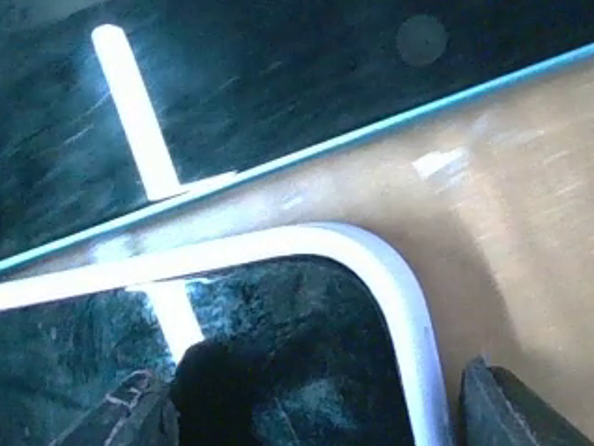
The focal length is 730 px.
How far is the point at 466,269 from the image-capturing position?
9.8cm

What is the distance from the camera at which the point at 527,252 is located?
0.311 ft

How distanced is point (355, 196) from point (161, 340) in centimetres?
3.2

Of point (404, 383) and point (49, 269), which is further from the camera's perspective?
point (49, 269)

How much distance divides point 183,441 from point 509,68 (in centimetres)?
6.3

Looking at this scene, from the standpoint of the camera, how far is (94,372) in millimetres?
103

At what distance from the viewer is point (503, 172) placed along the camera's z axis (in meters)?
0.095

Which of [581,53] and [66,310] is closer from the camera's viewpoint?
[581,53]

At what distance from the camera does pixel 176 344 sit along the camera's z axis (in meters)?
0.097

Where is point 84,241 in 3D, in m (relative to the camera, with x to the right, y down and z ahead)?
(-0.033, 0.003, 0.115)

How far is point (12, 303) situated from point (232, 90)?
0.147ft

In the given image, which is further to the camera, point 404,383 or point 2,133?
point 2,133

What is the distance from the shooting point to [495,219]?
9.6 cm

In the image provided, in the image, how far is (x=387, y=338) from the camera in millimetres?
87

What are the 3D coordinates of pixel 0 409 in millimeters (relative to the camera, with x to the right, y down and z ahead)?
(-43, 27, 109)

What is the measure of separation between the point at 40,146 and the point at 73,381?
3.5cm

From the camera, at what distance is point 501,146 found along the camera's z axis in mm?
95

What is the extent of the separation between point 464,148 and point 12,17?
0.233 feet

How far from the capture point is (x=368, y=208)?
0.102 m

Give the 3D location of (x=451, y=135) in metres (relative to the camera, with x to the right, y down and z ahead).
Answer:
(0.021, -0.012, 0.097)

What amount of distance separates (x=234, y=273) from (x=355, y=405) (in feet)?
0.072
